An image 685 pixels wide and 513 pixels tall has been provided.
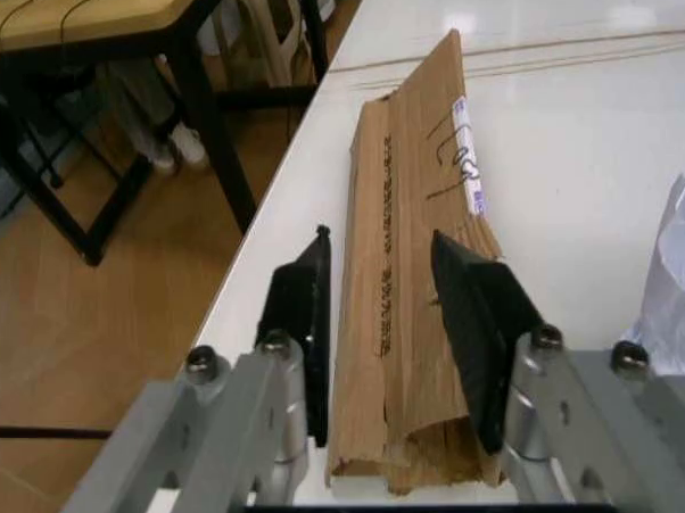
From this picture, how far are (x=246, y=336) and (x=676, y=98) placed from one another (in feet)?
1.20

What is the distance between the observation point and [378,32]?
1.470 ft

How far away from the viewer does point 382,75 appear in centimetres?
40.0

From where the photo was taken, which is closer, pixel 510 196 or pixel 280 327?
pixel 280 327

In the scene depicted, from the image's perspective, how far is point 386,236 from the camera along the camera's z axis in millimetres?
234

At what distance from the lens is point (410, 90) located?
0.28 m

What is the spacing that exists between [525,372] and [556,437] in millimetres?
12

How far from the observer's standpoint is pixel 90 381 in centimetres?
124.6

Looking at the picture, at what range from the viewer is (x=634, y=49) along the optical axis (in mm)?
331

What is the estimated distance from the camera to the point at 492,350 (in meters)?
0.09

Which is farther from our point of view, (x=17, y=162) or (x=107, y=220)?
(x=107, y=220)

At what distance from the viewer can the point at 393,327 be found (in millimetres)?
196

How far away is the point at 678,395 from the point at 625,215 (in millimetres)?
223

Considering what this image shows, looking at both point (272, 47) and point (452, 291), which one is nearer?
point (452, 291)

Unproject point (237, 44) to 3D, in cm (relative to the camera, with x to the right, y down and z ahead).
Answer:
(-55.7, -83.9, 194.8)

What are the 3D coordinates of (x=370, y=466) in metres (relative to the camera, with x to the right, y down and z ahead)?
(0.015, 0.085, 0.197)

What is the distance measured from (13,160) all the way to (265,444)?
162.1 centimetres

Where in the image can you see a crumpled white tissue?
(677, 279)
